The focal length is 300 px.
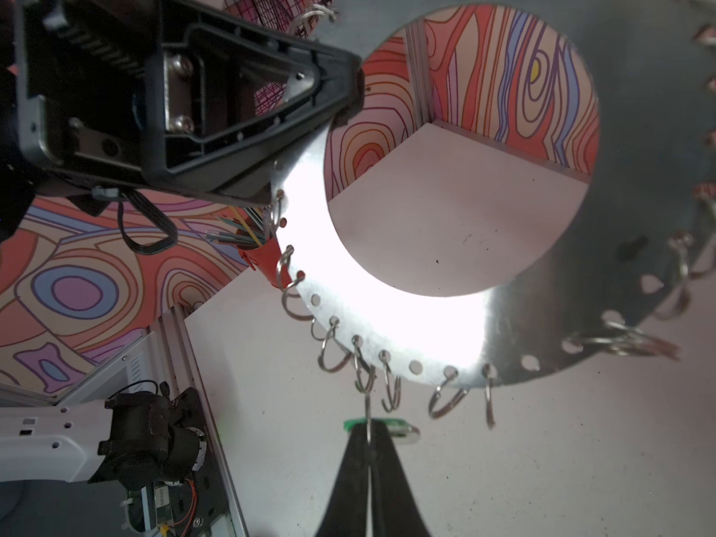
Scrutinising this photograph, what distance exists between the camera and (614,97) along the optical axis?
8.0 cm

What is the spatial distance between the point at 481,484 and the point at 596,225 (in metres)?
0.355

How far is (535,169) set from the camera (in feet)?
1.855

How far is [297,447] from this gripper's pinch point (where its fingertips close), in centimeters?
38.4

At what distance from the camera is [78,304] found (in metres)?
0.556

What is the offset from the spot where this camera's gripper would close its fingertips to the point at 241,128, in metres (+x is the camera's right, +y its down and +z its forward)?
(-0.049, -0.101, 0.023)

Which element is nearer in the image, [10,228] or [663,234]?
[663,234]

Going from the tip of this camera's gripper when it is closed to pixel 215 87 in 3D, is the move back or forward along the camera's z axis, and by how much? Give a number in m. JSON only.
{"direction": "forward", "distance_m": 0.033}

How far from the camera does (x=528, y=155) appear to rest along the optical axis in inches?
23.61

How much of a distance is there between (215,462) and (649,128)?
1.791 ft

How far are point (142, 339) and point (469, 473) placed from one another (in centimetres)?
64.3

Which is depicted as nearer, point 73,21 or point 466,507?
point 73,21

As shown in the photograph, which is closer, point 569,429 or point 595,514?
point 595,514

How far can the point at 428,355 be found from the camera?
0.331 ft

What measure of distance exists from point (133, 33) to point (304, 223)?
0.292 ft

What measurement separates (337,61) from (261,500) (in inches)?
18.55

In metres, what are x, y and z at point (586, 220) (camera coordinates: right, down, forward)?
(0.064, -0.013, 0.082)

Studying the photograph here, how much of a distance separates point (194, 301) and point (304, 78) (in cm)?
67.5

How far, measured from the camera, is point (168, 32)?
119 millimetres

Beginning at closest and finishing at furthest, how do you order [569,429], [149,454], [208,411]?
[569,429], [149,454], [208,411]

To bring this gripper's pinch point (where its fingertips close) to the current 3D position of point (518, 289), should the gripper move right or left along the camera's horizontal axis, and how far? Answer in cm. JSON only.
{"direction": "right", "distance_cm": 4.5}

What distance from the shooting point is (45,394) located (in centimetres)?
60.4

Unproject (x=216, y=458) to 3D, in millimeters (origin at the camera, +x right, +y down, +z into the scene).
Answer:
(-205, 257, 445)

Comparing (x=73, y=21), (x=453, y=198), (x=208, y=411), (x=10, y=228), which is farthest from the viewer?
(x=453, y=198)

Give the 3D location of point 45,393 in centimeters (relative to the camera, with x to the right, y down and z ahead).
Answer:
(-60.5, 22.6, 60.3)

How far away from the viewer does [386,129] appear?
2.472 ft

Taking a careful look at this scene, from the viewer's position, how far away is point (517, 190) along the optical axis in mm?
550
